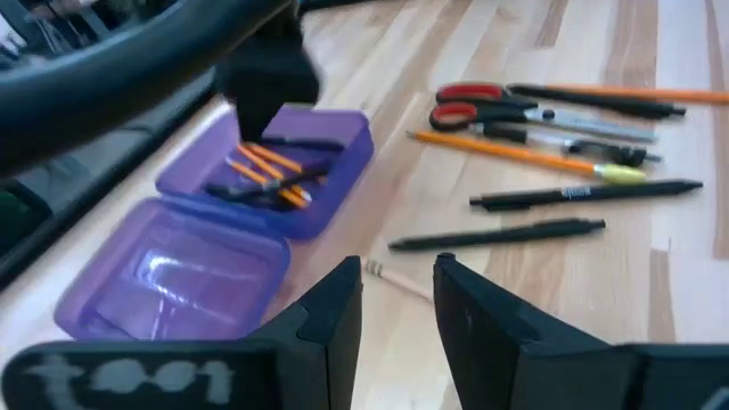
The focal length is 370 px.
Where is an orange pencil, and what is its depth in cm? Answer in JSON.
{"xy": [616, 174], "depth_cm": 25.9}
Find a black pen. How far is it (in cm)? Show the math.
Location: (555, 228)
Endpoints: (390, 248), (604, 223)
Span in pixels = sqrt((604 - 390)**2 + (248 - 223)**2) = 215 px
Actual span ~ 14.5 cm
Depth = focal length * actual span / span in pixels = 370 * 14.5 / 215 = 25.0 cm
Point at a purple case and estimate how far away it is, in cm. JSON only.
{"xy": [180, 278], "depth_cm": 32.9}
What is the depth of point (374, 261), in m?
0.28
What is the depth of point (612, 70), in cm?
34.8
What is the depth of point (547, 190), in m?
0.27
